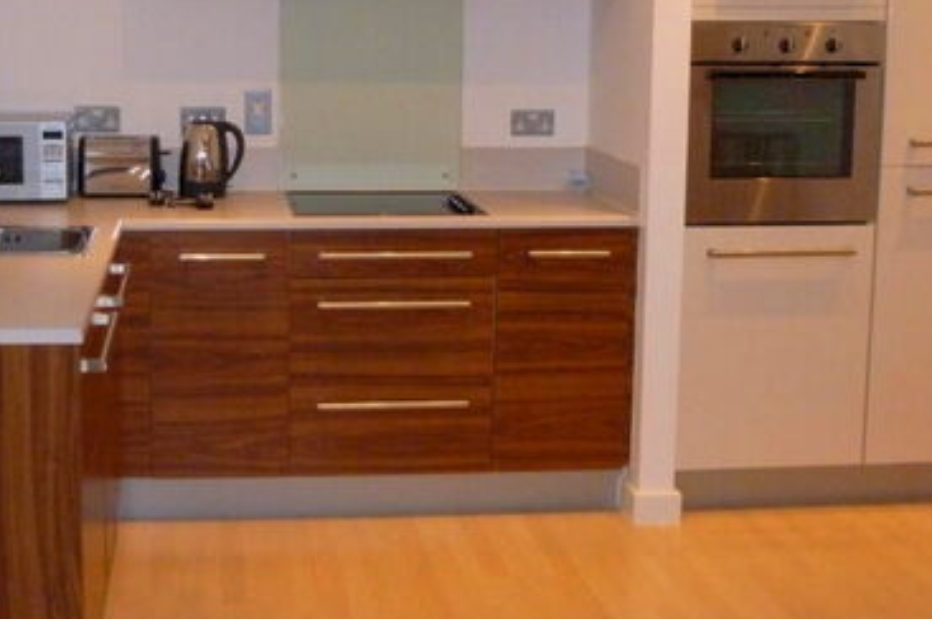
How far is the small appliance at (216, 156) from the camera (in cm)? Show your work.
Edges: (211, 119), (211, 202)
Real span ≈ 26.5 cm
Span in the image = 202 - 119 = 83 px
Focal length ≈ 1280 px
Distance = focal length · real span / span in the image = 1280 · 26.5 / 83 = 408.7 cm
